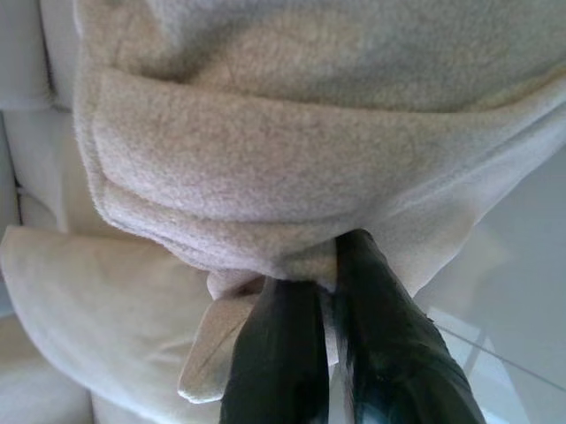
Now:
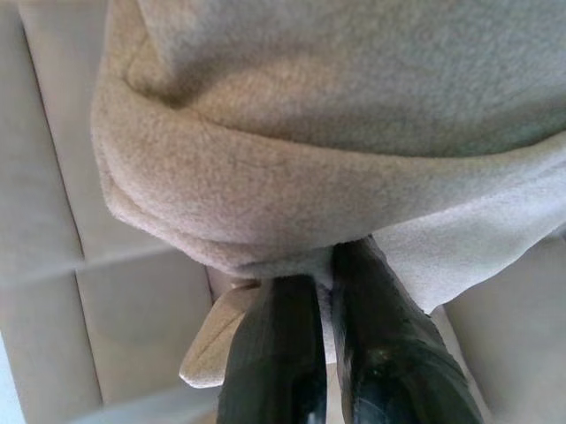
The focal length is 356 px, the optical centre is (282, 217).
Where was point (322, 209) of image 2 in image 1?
moved
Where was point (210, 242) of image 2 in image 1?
moved
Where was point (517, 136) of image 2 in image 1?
moved
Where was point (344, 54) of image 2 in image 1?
moved
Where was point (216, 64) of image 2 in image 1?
moved
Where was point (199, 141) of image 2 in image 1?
moved
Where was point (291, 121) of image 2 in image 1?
moved
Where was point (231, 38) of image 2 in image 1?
moved
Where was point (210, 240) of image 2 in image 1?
moved
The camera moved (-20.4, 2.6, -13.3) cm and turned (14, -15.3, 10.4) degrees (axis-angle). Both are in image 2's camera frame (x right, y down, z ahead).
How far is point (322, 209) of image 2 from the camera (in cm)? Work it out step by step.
Match in image 1: it moved, so can't triangulate
Estimated depth ≈ 5.9 cm
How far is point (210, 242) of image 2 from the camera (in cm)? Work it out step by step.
Match in image 1: it moved, so can't triangulate
Estimated depth ≈ 6.6 cm
